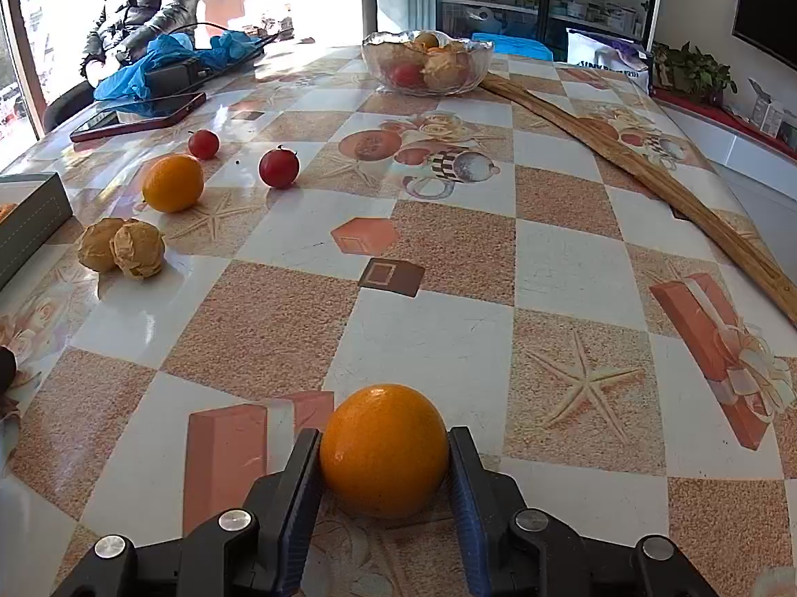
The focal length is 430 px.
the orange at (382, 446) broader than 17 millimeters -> yes
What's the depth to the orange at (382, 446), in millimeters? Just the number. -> 97
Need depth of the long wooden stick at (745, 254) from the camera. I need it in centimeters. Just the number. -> 17.4
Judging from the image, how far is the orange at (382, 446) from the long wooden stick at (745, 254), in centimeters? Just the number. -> 23.1
